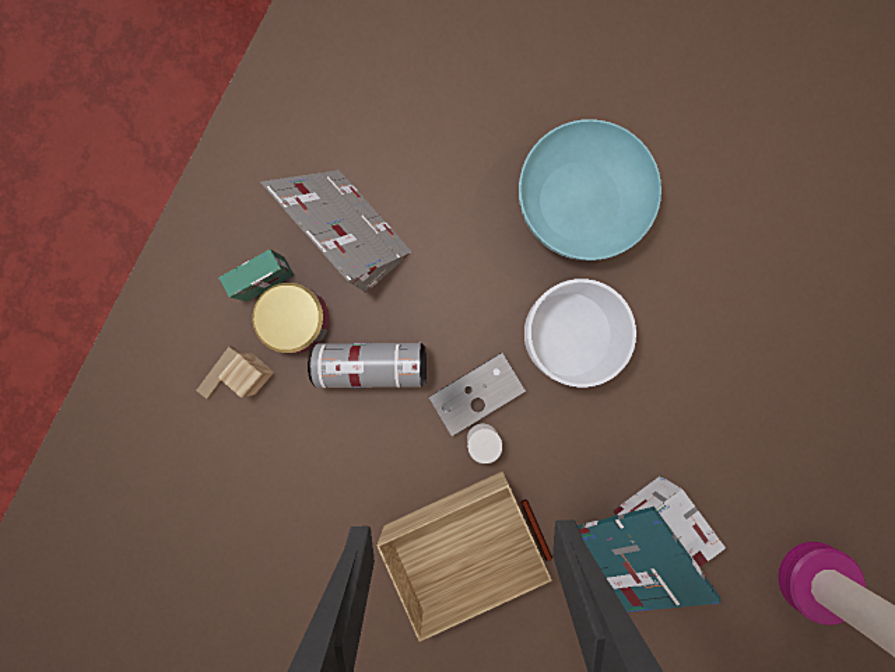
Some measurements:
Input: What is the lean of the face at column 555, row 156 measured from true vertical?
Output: ~56°
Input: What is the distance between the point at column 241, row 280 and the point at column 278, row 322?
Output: ~6.5 cm
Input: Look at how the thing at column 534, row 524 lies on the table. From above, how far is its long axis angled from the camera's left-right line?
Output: ~66°
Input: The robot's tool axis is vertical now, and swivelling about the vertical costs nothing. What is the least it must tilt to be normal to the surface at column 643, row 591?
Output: ~36°
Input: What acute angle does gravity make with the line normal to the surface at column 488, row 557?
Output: ~0°
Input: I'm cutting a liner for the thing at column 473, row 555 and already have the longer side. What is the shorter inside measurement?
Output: ~11.2 cm
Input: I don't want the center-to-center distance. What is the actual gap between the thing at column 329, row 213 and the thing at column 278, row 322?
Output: ~4.5 cm
